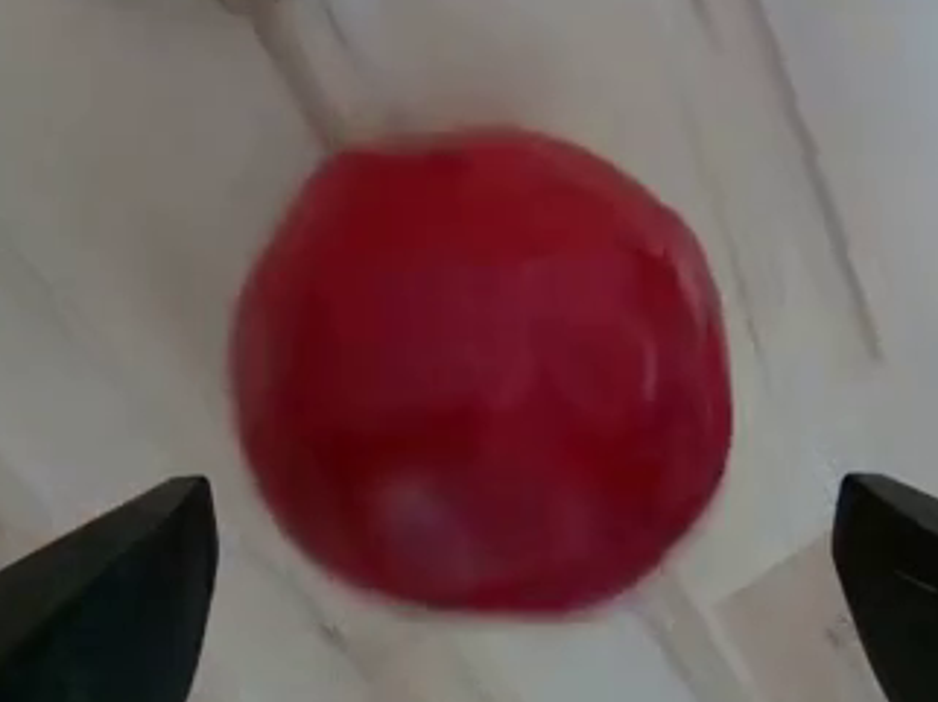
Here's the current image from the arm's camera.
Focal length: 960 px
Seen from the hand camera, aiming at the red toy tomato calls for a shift up.
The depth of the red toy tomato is four inches.
